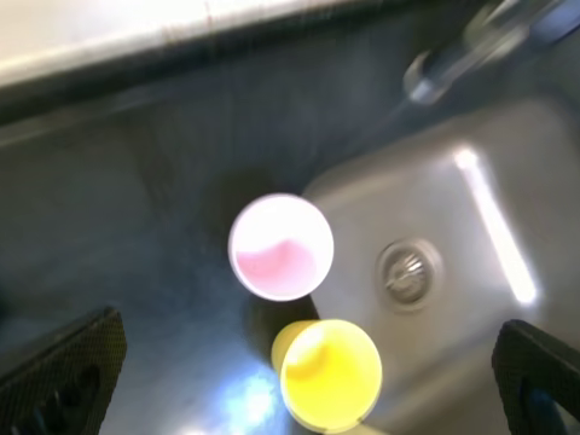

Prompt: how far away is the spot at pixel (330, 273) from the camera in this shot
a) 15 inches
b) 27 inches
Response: a

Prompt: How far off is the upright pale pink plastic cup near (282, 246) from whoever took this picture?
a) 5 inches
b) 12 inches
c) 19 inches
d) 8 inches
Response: b

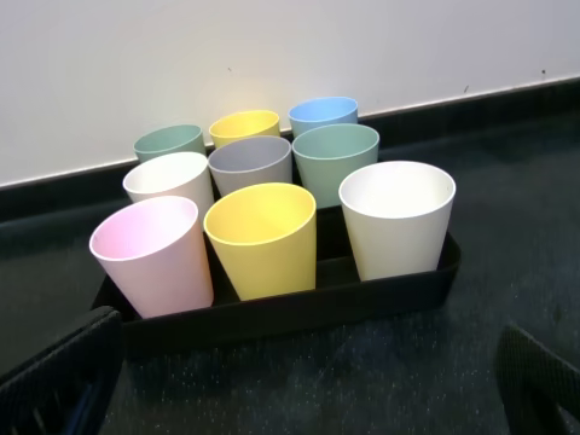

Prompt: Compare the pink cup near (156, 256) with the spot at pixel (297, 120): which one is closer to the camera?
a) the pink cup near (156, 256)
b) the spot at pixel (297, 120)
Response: a

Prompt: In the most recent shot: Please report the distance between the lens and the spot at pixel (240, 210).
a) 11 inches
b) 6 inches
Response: a

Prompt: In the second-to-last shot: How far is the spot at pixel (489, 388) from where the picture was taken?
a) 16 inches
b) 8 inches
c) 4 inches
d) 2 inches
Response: a

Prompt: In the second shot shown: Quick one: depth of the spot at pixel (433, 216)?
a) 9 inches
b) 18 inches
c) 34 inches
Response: a

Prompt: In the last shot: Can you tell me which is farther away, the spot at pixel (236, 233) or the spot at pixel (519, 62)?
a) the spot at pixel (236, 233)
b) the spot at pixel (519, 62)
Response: b

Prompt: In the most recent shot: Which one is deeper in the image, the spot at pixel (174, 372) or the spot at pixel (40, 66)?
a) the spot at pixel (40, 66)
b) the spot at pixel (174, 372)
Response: a

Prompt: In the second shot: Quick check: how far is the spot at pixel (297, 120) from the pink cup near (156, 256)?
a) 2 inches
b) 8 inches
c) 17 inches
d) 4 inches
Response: b

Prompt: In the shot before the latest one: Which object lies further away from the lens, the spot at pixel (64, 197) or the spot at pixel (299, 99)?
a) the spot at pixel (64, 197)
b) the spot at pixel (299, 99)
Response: b

